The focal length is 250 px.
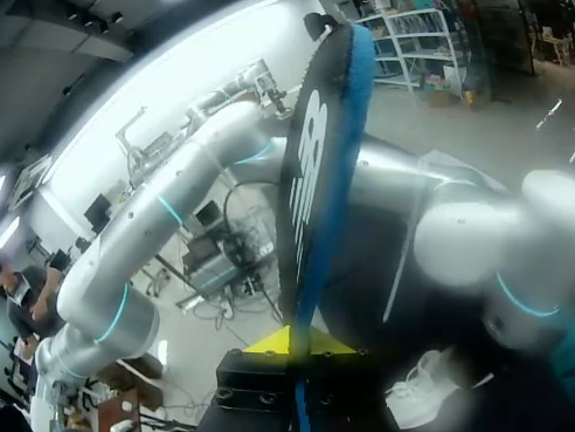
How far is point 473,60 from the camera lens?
81.62 inches

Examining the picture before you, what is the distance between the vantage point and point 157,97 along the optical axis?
11.100 ft

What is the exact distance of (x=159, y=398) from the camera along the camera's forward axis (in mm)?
1423

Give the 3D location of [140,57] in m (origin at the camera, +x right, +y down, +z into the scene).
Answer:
(-2.453, -2.661, 2.924)

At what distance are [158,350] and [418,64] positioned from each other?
17.739ft

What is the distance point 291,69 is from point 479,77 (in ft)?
10.400

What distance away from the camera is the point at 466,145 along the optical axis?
6.571 ft

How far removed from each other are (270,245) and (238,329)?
745 mm

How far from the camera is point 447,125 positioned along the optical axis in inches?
94.30

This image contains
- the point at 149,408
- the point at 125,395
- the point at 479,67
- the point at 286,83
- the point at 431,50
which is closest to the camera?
the point at 125,395

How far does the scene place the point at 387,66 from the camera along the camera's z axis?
162.67 inches

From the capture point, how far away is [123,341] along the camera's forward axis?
0.296 metres

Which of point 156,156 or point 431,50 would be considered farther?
point 431,50

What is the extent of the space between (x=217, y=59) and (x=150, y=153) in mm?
2929

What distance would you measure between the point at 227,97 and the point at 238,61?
304.5cm

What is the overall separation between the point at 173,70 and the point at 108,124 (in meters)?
1.435

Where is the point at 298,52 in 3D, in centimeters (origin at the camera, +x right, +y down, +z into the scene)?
(15.2, -305.5, 385.7)

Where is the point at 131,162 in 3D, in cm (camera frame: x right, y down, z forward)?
(-118.4, -42.9, 157.5)

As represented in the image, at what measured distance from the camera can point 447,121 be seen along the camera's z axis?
2461 millimetres

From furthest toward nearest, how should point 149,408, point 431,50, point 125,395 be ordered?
point 431,50
point 149,408
point 125,395

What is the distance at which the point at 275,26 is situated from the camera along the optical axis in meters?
3.485

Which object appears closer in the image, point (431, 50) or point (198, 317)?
point (198, 317)
